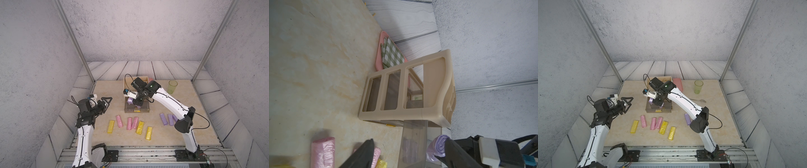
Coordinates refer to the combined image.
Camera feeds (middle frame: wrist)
Prompt: What's farther from the viewpoint: the spot at pixel (459, 49) or the tray @ (379, 58)?
A. the tray @ (379, 58) B. the spot at pixel (459, 49)
Response: B.

Prompt: depth from camera for the cloth @ (392, 54)
A. 82.1 inches B. 19.6 inches C. 31.6 inches D. 50.9 inches
Response: B.

Prompt: Depth estimate for the spot at pixel (441, 30), please.
A. 37.2 inches B. 18.2 inches C. 4.4 inches D. 8.9 inches
Response: B.

Prompt: Work out how much farther the spot at pixel (370, 88) lies from the camera than the spot at pixel (349, 139) does.
A. 2.3 inches B. 8.6 inches C. 3.5 inches D. 5.5 inches
Response: A.

Prompt: Need the farther of the spot at pixel (442, 61) and the spot at pixel (354, 58) from the camera.
A. the spot at pixel (354, 58) B. the spot at pixel (442, 61)
Response: A.

Prompt: Tell me the distance between the cloth @ (392, 54) and the spot at pixel (441, 30).
A. 28.2 inches B. 17.2 inches C. 10.5 inches
Response: C.

Prompt: distance the tray @ (379, 58) and the spot at pixel (354, 58)
A. 10.5 inches B. 15.1 inches C. 5.1 inches D. 7.3 inches
Response: C.

